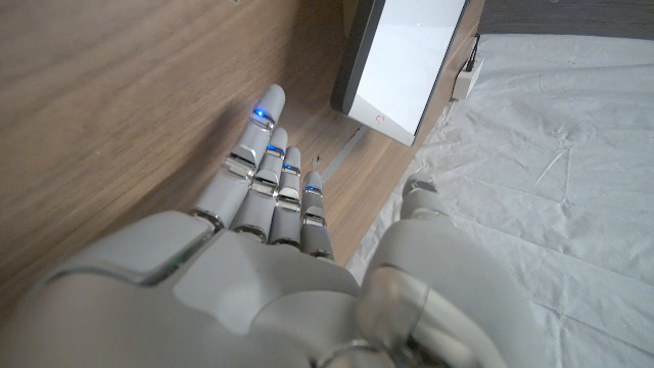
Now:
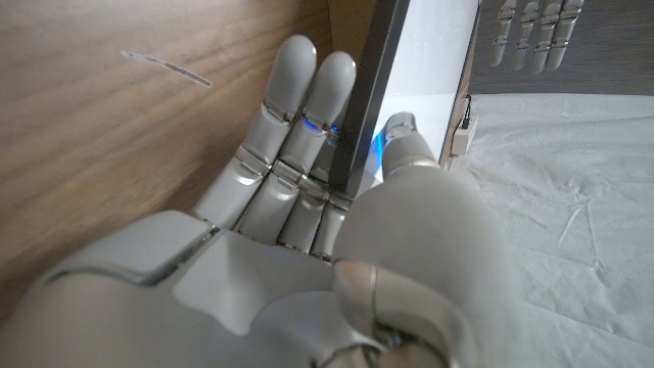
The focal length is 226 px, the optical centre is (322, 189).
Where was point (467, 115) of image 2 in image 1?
[473, 56]
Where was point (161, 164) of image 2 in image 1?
[203, 71]
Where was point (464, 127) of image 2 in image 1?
[468, 69]
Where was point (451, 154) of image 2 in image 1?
[451, 98]
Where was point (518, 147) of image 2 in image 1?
[518, 93]
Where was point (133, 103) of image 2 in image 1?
[182, 12]
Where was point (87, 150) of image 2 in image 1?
[153, 51]
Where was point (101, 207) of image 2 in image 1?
[164, 101]
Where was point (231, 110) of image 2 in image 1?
[254, 27]
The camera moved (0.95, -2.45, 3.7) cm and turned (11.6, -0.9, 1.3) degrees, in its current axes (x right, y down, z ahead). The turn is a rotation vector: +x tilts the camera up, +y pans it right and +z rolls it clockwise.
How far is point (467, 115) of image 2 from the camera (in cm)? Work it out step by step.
In image 1: (473, 56)
Lens distortion: small, but non-square pixels can throw off triangulation
Depth by eye ≈ 75.5 cm
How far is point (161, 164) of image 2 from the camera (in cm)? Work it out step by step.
In image 1: (203, 71)
Lens distortion: small, but non-square pixels can throw off triangulation
Depth by eye ≈ 11.7 cm
